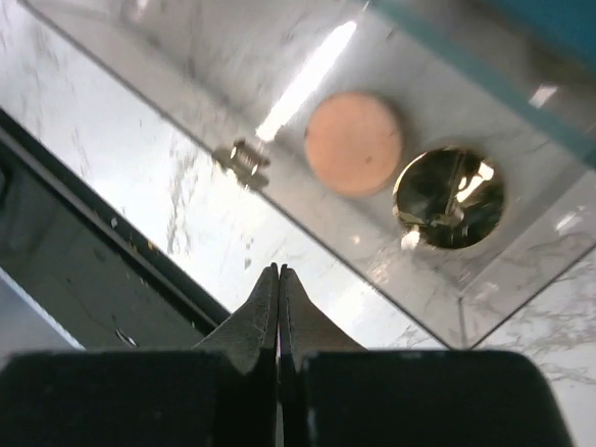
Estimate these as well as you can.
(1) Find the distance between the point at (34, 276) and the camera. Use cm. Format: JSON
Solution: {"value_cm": 38.8}
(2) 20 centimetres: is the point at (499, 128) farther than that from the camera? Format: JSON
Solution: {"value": true}
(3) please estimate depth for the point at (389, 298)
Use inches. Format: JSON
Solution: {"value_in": 11.4}
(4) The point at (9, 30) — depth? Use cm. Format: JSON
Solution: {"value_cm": 32.7}
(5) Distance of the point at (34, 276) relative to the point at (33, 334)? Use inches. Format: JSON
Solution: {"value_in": 2.9}
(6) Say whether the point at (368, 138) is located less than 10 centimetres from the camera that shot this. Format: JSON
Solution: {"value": false}
